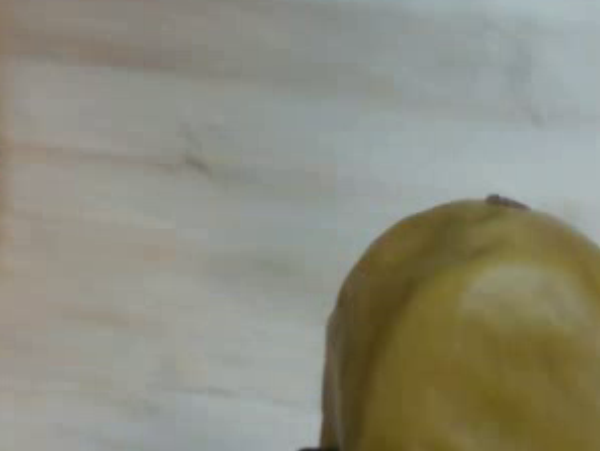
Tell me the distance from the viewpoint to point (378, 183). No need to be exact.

approximately 34 centimeters

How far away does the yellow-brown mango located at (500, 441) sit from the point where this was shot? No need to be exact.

approximately 14 centimeters

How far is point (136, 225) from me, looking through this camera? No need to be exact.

approximately 34 centimeters

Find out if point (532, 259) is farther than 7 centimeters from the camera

yes

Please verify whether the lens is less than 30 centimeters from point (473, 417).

yes

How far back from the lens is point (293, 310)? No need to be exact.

approximately 34 centimeters

